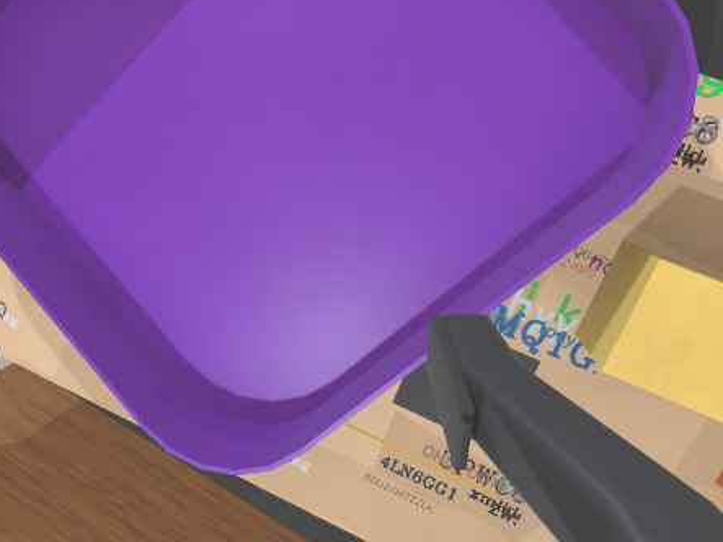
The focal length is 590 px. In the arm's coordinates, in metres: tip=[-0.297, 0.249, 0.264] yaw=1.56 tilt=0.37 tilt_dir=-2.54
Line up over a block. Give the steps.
Block: pixel (660, 328)
Going straight down, the gripper lands at: (353, 223)
Gap right in the picture ≈ 0.131 m
Gap up in the picture ≈ -0.034 m
Picture right, in the arm's axes = (cos(yaw), sin(yaw)) = (cos(1.56), sin(1.56)) = (0.011, 1.000)
Picture up, in the arm's axes = (-sin(yaw), cos(yaw)) = (-1.000, 0.011)
Move = gap right × picture right + gap up × picture up = 0.131 × (0.011, 1.000) + (-0.034) × (-1.000, 0.011) = (0.035, 0.131) m
Target = tip + move = (-0.297, 0.249) + (0.035, 0.131) = (-0.262, 0.380) m
Length of the move = √(0.035² + 0.131²) = 0.136 m
Lined up to begin with (within 0.02 m)? 0.136 ≥ 0.02, so no
